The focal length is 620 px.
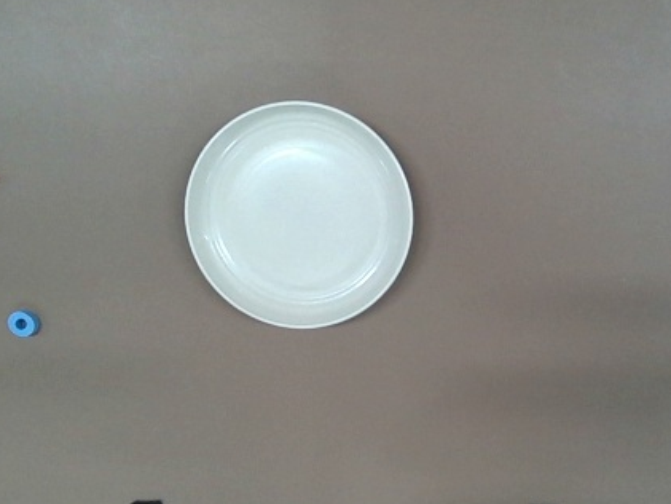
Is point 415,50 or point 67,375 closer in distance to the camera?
point 415,50

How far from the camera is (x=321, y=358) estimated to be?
596 millimetres

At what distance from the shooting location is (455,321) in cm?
57.7

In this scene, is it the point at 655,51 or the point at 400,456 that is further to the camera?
the point at 400,456

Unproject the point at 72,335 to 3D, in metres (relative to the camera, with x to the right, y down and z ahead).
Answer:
(-0.252, 0.082, 0.613)

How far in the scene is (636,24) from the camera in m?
0.517

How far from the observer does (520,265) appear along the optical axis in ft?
1.845

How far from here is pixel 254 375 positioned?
0.605 meters

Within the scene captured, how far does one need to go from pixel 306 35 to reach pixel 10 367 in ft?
1.397

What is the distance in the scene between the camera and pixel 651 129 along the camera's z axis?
0.530 meters

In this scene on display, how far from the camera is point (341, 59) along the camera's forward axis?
544 mm

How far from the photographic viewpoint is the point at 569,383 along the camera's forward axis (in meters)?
0.578

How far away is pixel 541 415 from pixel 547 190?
0.221 metres

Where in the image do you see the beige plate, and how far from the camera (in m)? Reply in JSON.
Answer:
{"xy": [298, 214], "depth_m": 0.567}

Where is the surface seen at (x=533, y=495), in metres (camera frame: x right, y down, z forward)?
(0.203, 0.250, 0.603)

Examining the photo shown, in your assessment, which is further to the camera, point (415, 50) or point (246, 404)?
point (246, 404)

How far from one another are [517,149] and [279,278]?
245mm

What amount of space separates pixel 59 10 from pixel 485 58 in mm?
364
